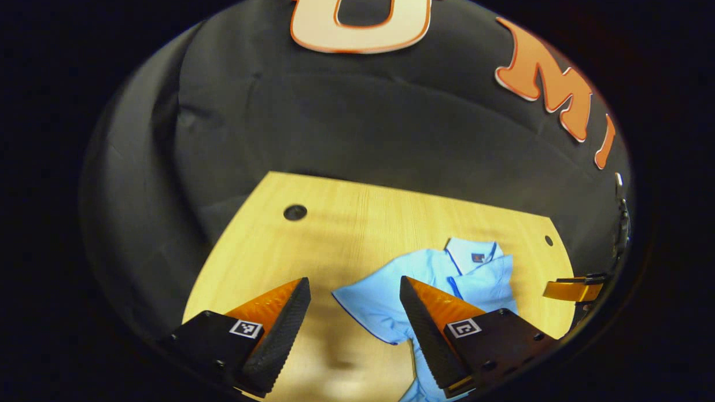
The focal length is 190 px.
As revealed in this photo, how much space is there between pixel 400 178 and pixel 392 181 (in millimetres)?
24

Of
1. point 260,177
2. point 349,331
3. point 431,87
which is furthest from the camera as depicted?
point 260,177

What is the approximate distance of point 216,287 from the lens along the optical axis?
0.771ft

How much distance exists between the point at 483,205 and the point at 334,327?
558 mm

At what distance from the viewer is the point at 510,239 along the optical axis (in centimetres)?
38.2

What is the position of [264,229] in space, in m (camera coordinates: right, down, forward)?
(-0.200, 0.070, 0.359)

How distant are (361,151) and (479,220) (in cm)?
38.6

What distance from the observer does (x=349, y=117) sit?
351mm

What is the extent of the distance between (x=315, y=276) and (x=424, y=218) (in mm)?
293

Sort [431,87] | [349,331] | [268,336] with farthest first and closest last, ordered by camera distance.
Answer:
1. [431,87]
2. [349,331]
3. [268,336]

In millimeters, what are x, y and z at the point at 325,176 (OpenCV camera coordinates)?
(-86, -78, 498)

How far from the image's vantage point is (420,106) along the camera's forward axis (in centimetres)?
30.4

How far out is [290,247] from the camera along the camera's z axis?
13.12 inches

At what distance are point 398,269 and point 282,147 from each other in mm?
422

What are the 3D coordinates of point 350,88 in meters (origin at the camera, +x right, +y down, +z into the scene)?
(-0.014, -0.249, 0.300)

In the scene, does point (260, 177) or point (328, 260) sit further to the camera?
point (260, 177)

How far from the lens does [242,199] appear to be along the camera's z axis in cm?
50.3

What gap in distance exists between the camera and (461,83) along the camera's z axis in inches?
9.38

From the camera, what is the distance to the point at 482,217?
44.9 cm

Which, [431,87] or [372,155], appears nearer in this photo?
[431,87]

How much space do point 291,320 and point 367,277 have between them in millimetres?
224

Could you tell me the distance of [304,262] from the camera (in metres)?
0.31

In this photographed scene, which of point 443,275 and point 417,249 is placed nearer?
point 443,275
